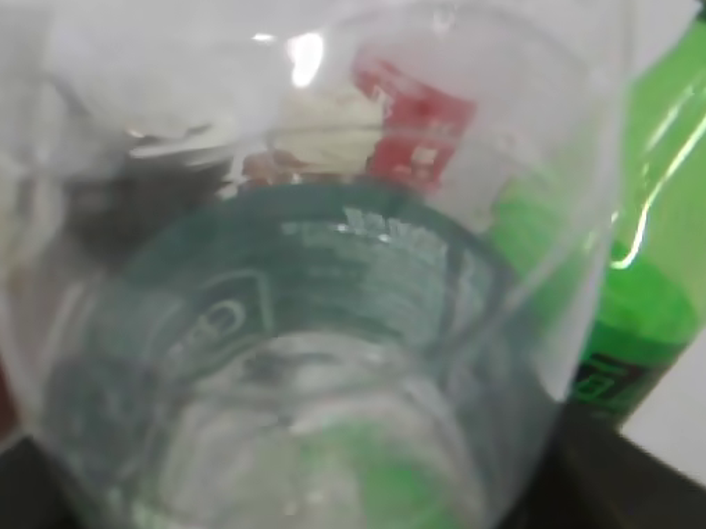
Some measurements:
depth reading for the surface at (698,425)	33.2 cm.
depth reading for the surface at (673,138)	14.8 cm.
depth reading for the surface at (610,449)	8.4 cm.
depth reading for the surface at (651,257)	15.1 cm.
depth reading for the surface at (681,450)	33.8 cm.
